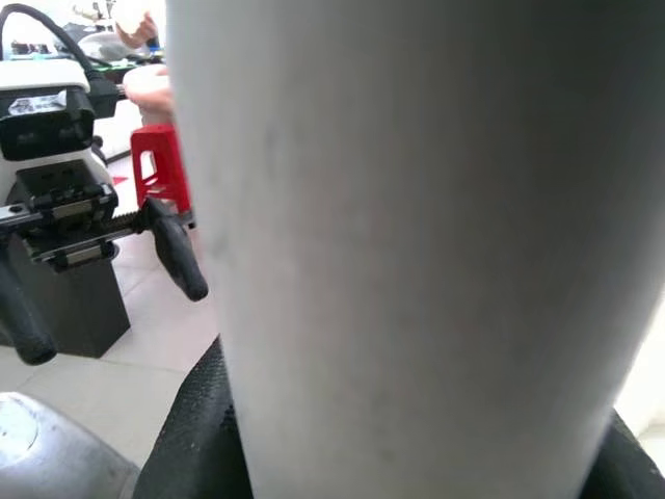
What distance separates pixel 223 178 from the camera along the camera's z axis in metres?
0.053

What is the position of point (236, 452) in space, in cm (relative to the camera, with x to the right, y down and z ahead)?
(-1.5, 3.2, 6.5)

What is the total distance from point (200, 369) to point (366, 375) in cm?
3.3

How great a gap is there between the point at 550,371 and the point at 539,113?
0.032 m

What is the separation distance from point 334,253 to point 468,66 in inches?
0.94

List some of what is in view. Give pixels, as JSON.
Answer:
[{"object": "red stool", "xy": [157, 172]}]

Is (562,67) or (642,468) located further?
(642,468)

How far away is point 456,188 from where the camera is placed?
0.144ft

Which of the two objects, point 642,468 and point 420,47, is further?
point 642,468

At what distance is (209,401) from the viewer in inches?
2.63

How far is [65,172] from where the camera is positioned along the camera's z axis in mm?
240

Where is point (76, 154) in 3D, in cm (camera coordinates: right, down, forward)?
(-15.2, -5.4, 24.4)

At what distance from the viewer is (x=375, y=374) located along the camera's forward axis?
0.054 meters

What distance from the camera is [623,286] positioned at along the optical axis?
0.051 meters

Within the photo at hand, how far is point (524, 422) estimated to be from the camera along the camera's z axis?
56 mm

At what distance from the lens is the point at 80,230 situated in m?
0.251
